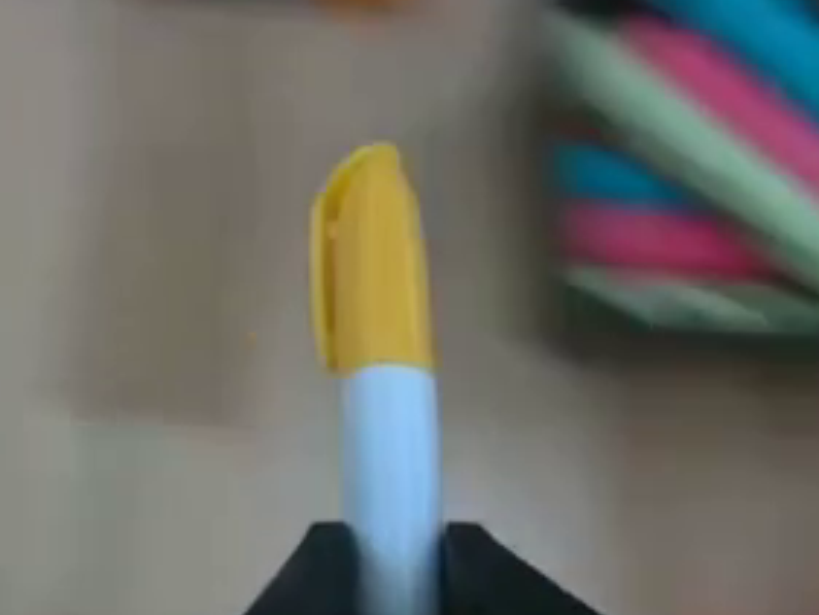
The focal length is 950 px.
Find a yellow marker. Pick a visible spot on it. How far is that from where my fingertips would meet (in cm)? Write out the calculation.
Where the fingertips would meet: pixel (400, 556), depth ≈ 10.9 cm
Yellow marker: pixel (371, 435), depth ≈ 10.4 cm
Forward = object depth − fingertip depth = 10.4 − 10.9 = -0.5 cm
Right of the fingertips ≈ -0.4 cm
Down from the fingertips ≈ -1.4 cm
Distance = √(forward² + right² + down²) = √((-0.5)² + (-0.4)² + (-1.4)²) = 1.5 cm
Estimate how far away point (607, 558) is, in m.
0.22
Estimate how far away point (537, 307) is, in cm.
24.1
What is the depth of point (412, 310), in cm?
11.0
